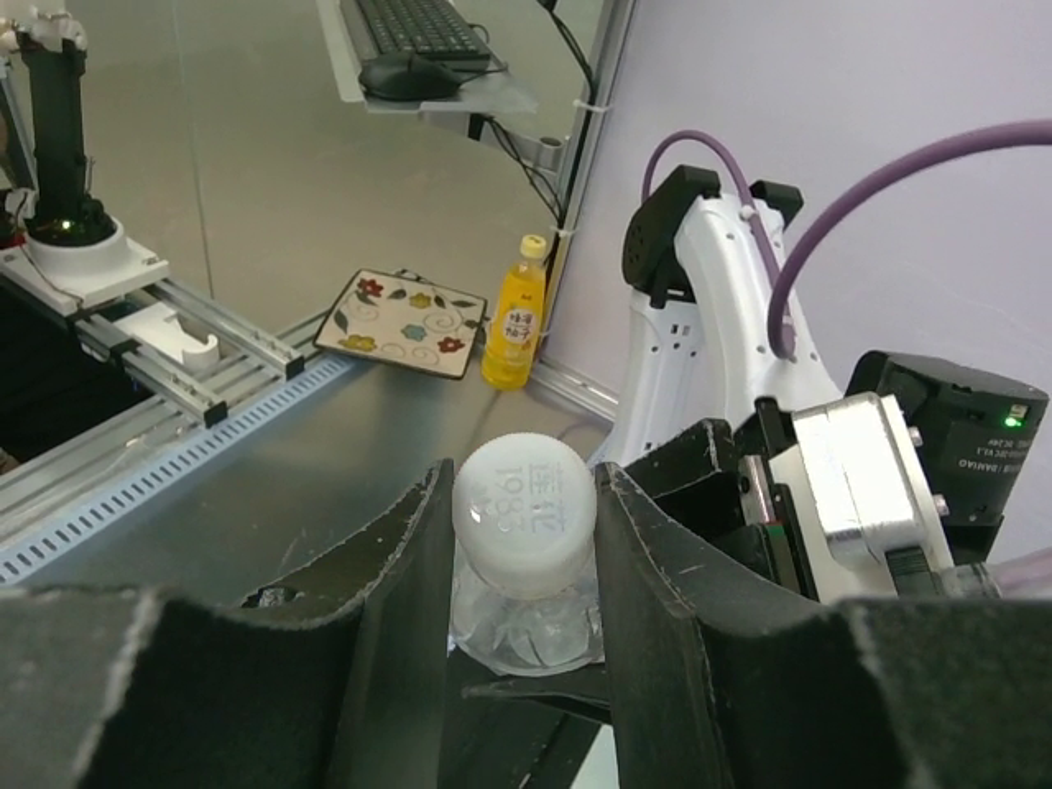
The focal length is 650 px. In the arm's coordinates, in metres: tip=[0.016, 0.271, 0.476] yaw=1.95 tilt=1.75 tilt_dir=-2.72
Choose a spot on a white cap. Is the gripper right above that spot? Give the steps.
White cap: at (523, 492)
Going straight down, the gripper lands at: (528, 470)
Gap right in the picture ≈ -0.002 m
Gap up in the picture ≈ -0.010 m
Picture right, in the arm's axes = (cos(yaw), sin(yaw)) = (cos(1.95), sin(1.95)) = (-0.370, 0.929)
Picture up, in the arm's axes = (-sin(yaw), cos(yaw)) = (-0.929, -0.370)
Move = gap right × picture right + gap up × picture up = -0.002 × (-0.370, 0.929) + (-0.010) × (-0.929, -0.370) = (0.010, 0.002) m
Goal = tip + move = (0.016, 0.271) + (0.010, 0.002) = (0.026, 0.273) m
Length of the move = √(0.010² + 0.002²) = 0.010 m
Lined up (within 0.02 m)? 0.010 < 0.02, so yes
